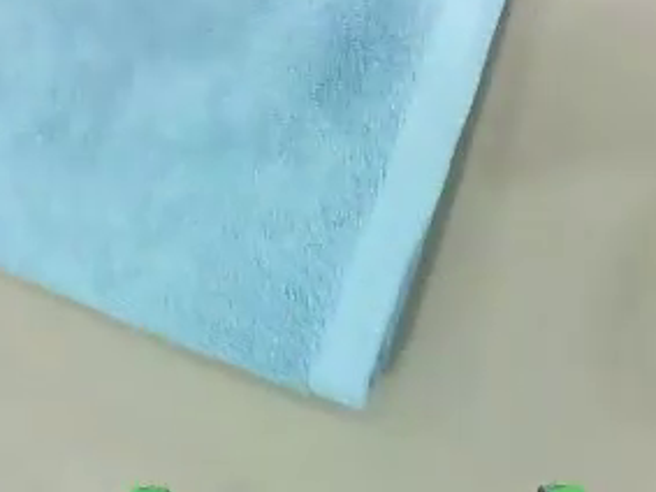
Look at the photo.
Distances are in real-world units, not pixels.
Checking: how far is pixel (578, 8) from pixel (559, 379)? Somewhere around 11.8cm.
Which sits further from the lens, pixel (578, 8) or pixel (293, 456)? I'd go with pixel (293, 456).
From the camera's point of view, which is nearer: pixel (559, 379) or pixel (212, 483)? Pixel (559, 379) is closer to the camera.
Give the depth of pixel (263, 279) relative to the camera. Looks like 28.5cm.
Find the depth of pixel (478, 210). 26.3cm, roughly.
